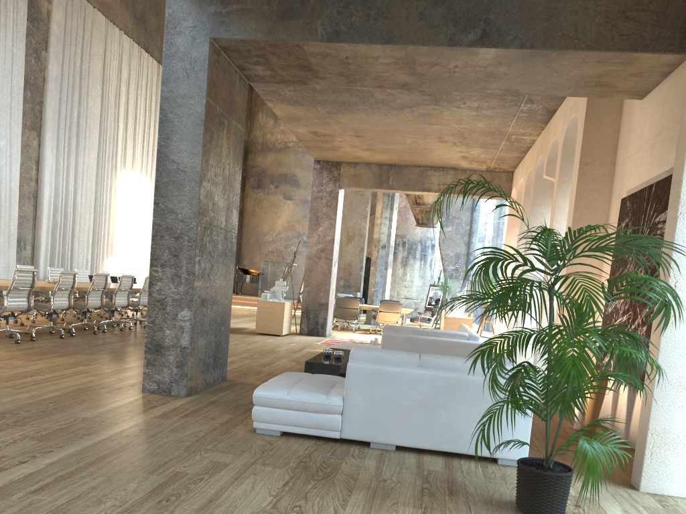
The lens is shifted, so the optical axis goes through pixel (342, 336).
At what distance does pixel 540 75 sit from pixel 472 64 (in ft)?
2.18

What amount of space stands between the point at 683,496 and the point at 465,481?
1.45 meters

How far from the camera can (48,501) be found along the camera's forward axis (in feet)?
9.39

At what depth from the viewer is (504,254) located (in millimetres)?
3428

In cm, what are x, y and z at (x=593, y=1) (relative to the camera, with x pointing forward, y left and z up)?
(478, -204, 272)

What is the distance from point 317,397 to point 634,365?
7.02 ft

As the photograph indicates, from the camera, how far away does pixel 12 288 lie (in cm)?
783

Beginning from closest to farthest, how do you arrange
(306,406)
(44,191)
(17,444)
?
(17,444) → (306,406) → (44,191)

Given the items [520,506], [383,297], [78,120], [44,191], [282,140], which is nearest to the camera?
[520,506]

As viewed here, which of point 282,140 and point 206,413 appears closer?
point 206,413

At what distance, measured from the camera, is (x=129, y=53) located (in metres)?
19.5

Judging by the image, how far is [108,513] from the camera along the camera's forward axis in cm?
279

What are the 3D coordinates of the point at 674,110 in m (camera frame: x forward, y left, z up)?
(4.94, -2.79, 1.90)

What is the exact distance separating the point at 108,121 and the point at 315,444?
1779 cm

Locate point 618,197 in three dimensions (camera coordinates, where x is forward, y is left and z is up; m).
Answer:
(6.26, -2.93, 1.48)

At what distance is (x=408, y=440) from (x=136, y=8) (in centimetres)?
2109

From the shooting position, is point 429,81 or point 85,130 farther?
point 85,130

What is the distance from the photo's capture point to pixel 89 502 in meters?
2.89

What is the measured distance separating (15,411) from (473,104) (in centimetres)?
684

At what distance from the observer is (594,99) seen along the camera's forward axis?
6.46 meters

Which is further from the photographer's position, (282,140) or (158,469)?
(282,140)

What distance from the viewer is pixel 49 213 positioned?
16270 millimetres

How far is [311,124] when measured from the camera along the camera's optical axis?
1002 centimetres
